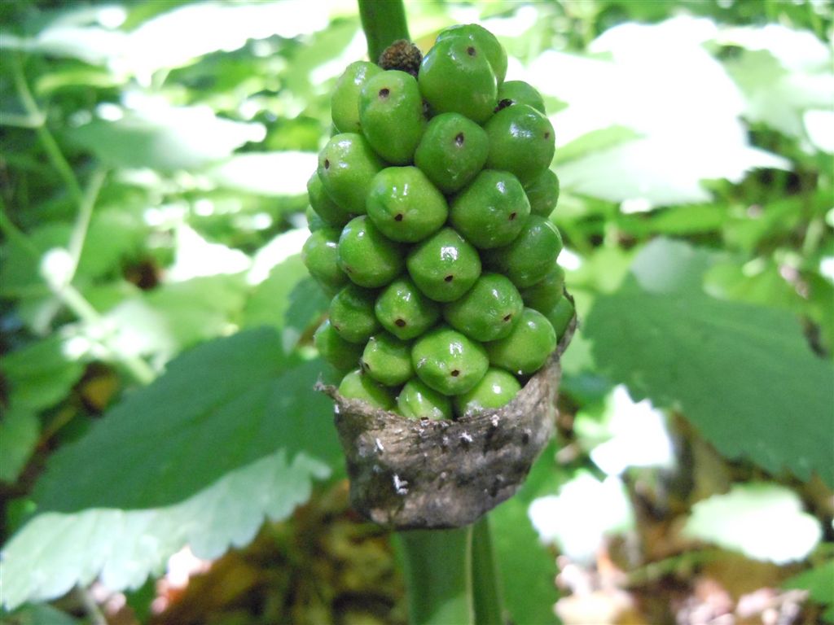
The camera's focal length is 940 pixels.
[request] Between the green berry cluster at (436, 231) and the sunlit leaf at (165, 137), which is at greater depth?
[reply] My answer is the sunlit leaf.
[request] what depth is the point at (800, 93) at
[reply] The camera is 22.4 cm from the point at (800, 93).
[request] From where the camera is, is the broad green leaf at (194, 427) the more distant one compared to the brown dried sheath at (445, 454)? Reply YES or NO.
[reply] YES.
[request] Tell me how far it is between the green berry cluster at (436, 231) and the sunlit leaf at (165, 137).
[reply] About 12.9 cm apart.
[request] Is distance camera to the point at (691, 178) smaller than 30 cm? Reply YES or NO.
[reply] YES.
